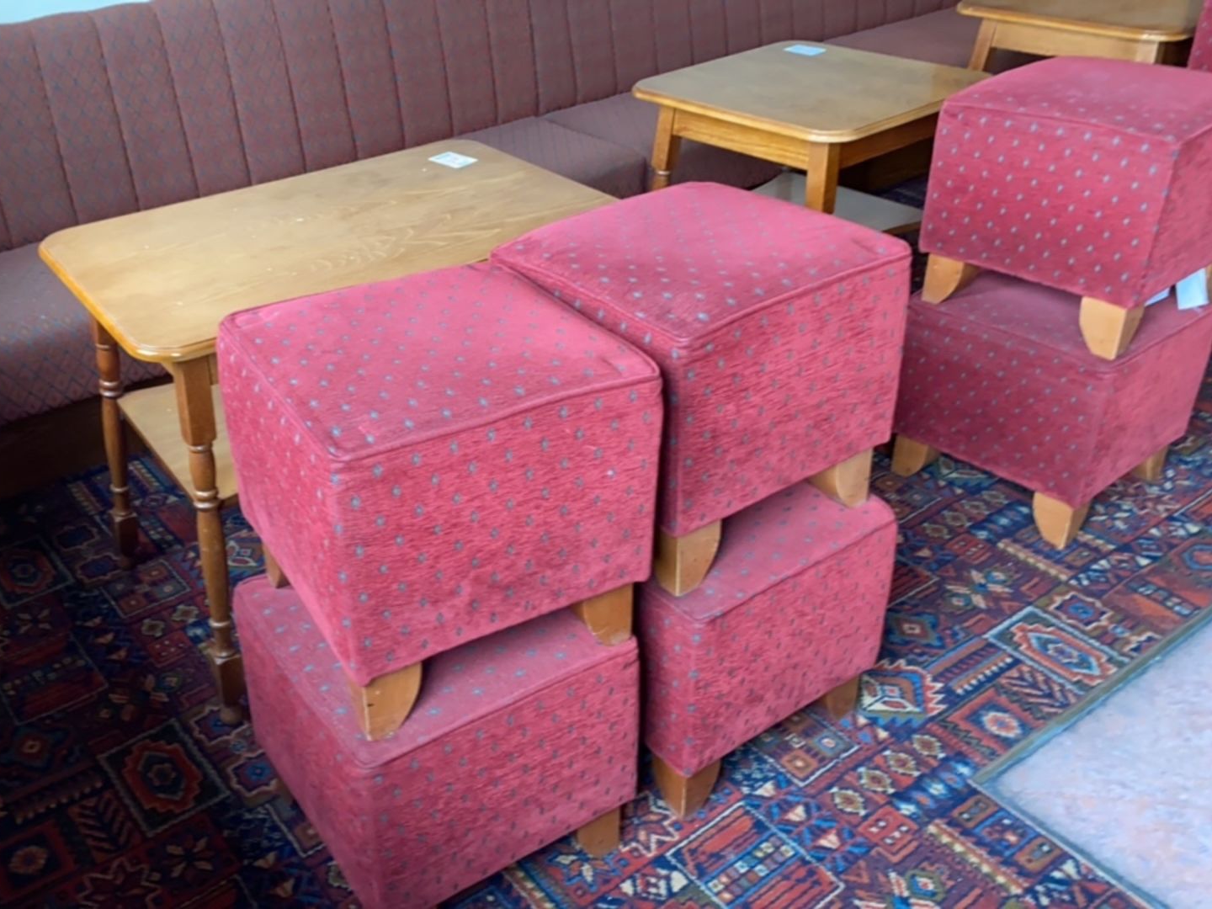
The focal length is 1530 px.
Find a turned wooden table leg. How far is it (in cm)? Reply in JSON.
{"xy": [210, 526], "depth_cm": 230.8}
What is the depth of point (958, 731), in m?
2.289
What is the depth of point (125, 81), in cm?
312.0
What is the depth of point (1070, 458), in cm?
256.1
